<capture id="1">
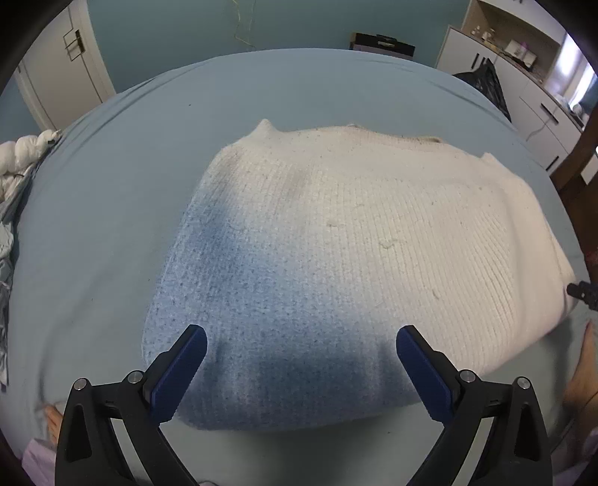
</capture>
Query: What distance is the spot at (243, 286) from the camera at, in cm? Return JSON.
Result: {"estimate_cm": 14.5}
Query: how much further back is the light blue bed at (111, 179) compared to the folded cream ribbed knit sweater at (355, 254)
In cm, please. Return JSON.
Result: {"estimate_cm": 10.6}
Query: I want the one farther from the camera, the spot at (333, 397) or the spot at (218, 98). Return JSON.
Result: {"estimate": "spot at (218, 98)"}
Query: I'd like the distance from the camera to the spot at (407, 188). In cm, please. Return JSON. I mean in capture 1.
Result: {"estimate_cm": 19.2}
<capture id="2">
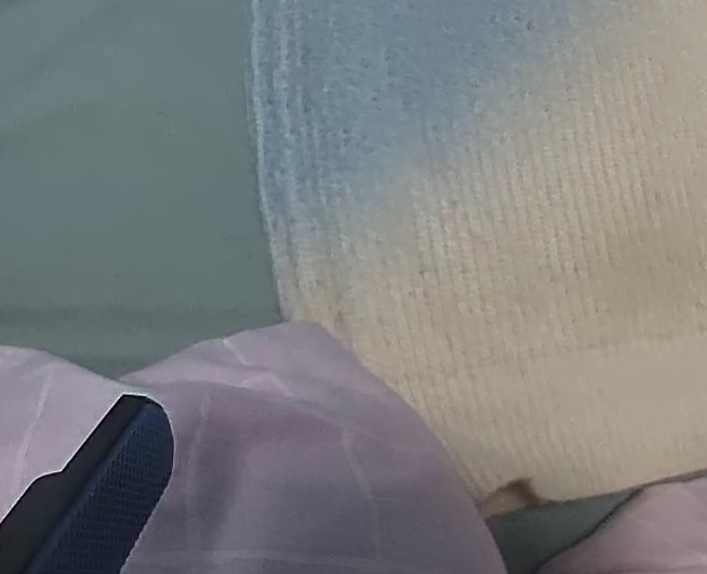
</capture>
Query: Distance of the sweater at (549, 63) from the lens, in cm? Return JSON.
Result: {"estimate_cm": 30.8}
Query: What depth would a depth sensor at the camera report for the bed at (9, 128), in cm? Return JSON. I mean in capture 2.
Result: {"estimate_cm": 32.2}
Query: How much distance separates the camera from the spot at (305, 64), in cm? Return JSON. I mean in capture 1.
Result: {"estimate_cm": 42.4}
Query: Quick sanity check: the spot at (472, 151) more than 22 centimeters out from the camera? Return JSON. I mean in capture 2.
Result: {"estimate": true}
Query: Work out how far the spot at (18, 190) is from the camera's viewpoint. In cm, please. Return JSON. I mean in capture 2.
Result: {"estimate_cm": 31.8}
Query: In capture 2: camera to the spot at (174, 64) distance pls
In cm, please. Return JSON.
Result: {"estimate_cm": 32.2}
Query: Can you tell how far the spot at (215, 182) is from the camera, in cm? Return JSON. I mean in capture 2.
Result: {"estimate_cm": 31.3}
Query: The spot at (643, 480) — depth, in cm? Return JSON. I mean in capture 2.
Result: {"estimate_cm": 28.6}
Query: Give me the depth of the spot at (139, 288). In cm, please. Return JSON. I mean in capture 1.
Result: {"estimate_cm": 20.7}
